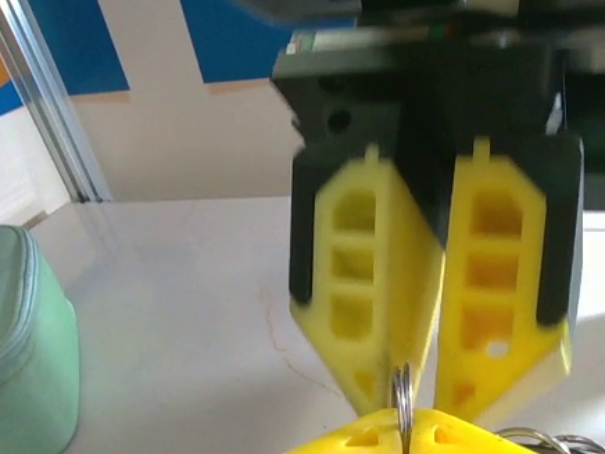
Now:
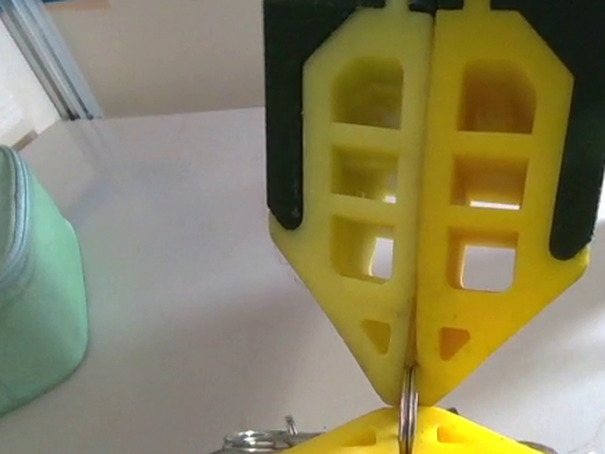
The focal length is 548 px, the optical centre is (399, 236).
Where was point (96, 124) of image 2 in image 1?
[105, 207]
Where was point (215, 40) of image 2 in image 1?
[226, 134]
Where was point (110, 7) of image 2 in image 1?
[130, 101]
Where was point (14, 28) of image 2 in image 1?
[39, 117]
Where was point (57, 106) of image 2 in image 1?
[69, 189]
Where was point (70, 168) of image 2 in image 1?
[75, 249]
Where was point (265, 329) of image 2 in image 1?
[257, 416]
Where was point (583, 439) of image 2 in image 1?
out of view
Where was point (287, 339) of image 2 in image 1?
[279, 427]
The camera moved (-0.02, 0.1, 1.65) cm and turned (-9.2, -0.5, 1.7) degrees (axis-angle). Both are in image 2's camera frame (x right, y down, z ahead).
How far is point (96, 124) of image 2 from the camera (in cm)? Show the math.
Same point in image 1: (105, 207)
Lens distortion: small
Without the rotation = (105, 207) rotated by (9.2, 0.5, -1.7) degrees = (103, 127)
Parallax in x = 103 - 96 = 7 px, too small to triangulate
Estimated depth ≈ 69.2 cm
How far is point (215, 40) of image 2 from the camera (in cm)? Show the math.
Same point in image 1: (226, 134)
Lens distortion: small
Without the rotation = (226, 134) rotated by (9.2, 0.5, -1.7) degrees = (219, 45)
Parallax in y = 45 - 40 = 5 px, too small to triangulate
Estimated depth ≈ 69.9 cm
